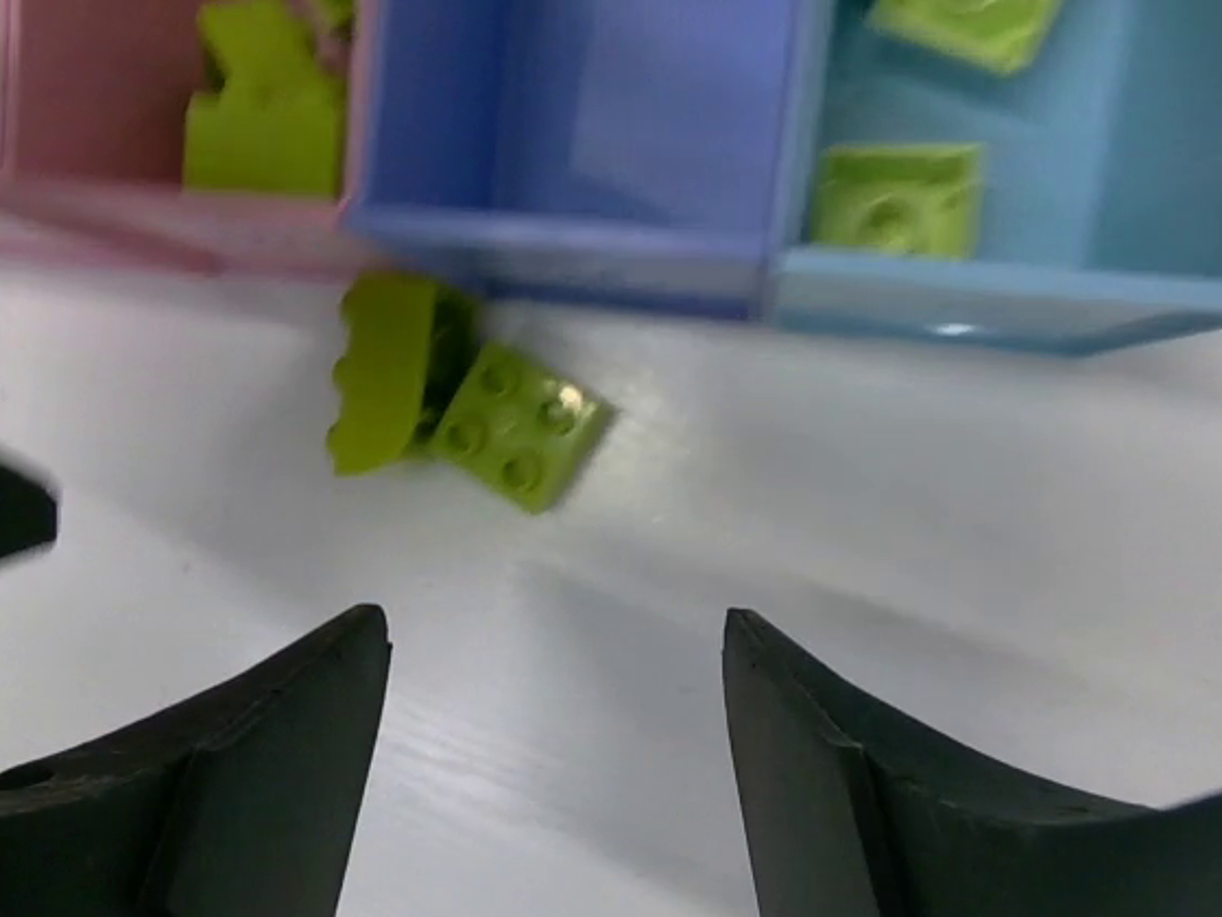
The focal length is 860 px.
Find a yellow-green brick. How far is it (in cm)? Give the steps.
Location: (511, 426)
Opposite edges: (487, 485), (555, 371)
Span in the image = √((555 - 487)² + (485 - 371)²) = 133 px
Real span ≈ 3.2 cm
Distance = focal length · real span / span in the image = 860 · 3.2 / 133 = 20.7 cm
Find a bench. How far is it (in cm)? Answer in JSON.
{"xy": [915, 568], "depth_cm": 20.7}
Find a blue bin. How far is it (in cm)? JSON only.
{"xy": [588, 252], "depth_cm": 14.7}
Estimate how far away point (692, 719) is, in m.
0.220
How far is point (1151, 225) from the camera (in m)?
0.189
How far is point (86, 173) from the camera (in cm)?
18.1
